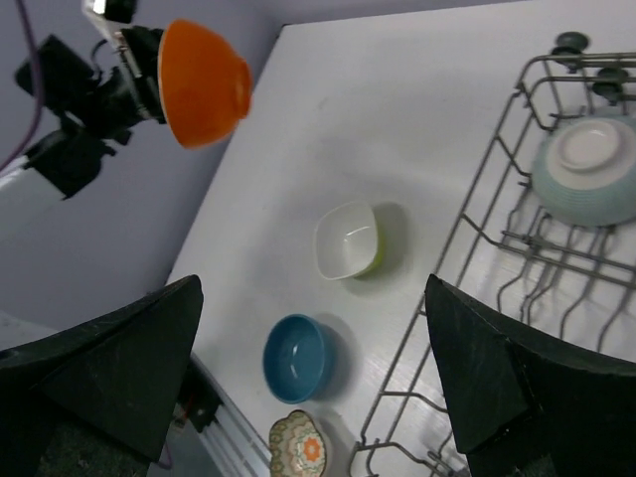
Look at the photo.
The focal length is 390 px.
Pulling the dish rack at pixel (x=559, y=273) to centre it in the picture: is the trailing edge its right or left side? right
Which half of the photo would a careless crop have to discard to lose the teal bowl at pixel (x=579, y=203), left or right? right
If the dish rack at pixel (x=559, y=273) were pushed directly toward the centre of the photo, which way would it move in the image, right or left? left
